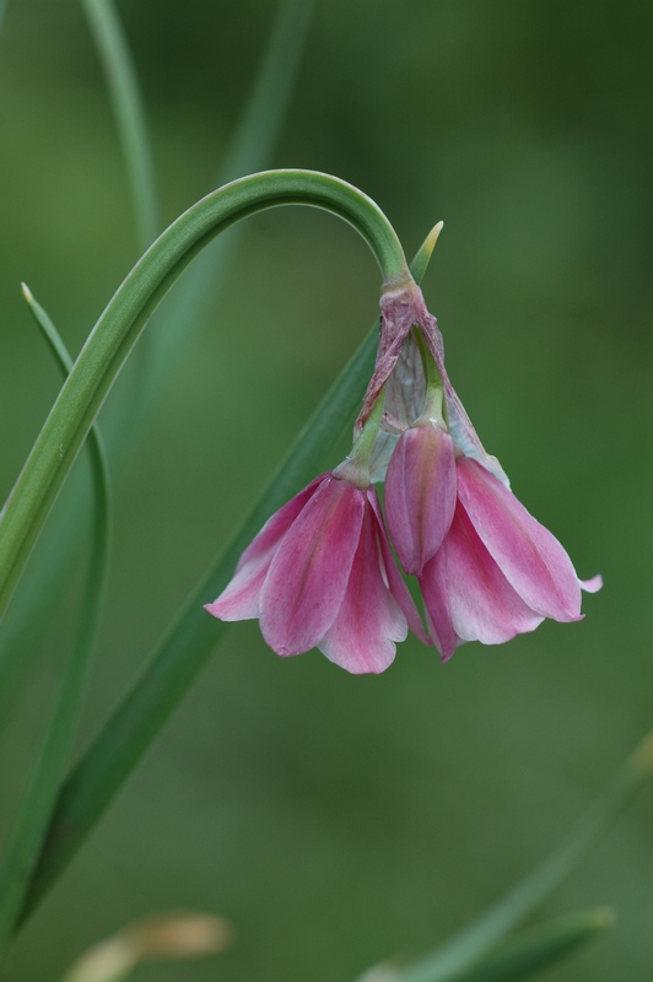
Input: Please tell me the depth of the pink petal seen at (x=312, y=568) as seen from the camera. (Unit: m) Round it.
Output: approx. 0.13 m
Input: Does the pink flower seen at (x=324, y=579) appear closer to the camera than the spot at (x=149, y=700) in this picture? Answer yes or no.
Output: yes
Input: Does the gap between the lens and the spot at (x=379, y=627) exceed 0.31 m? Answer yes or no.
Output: no
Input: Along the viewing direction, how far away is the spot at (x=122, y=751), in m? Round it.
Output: approx. 0.16 m
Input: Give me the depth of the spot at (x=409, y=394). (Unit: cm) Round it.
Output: approx. 14 cm
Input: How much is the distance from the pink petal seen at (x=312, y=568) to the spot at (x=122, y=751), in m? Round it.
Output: approx. 0.04 m
